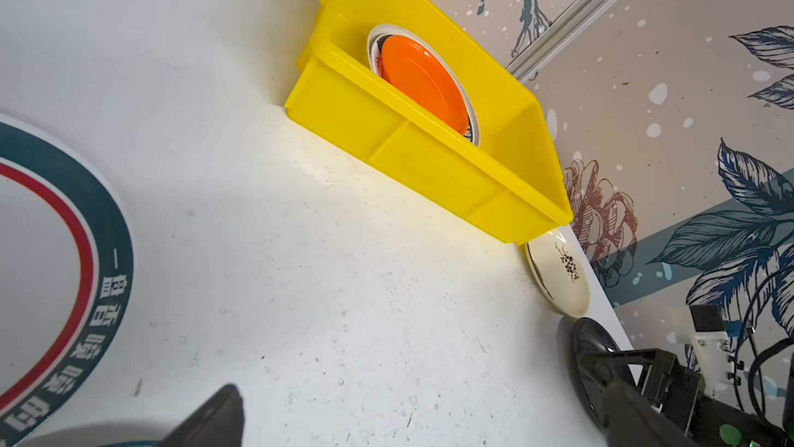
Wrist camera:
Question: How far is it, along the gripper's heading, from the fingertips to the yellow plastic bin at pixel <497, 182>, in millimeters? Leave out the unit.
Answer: 314

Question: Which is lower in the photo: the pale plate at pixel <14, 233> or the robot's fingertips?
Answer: The robot's fingertips

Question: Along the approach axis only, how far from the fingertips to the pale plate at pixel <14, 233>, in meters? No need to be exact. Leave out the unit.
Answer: 0.11

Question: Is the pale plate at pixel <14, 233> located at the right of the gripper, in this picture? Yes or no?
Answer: No

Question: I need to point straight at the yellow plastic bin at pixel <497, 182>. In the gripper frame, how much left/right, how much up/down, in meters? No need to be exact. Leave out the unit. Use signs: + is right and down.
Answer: 0.09, 0.09

